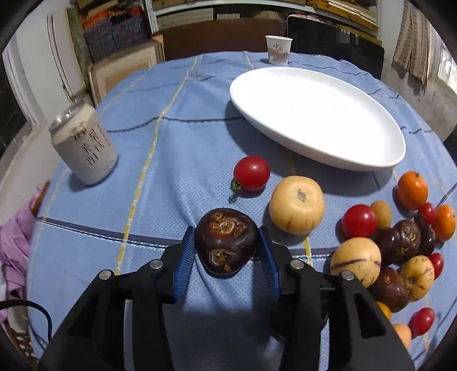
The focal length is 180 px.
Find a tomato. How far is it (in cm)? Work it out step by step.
Position in the image: (251, 171)
Edge pixels: (233, 173), (270, 173)
Apparent span = 270 - 233 = 37 px
True span: about 2.9 cm
Depth = focal length * true span / apparent span = 180 * 2.9 / 37 = 14.1 cm
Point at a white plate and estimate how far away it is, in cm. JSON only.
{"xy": [319, 116], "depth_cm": 20.3}
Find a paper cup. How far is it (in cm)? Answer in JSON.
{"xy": [278, 45], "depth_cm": 32.1}
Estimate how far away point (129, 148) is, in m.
0.202
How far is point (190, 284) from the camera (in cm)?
10.8
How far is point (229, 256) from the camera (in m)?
0.101
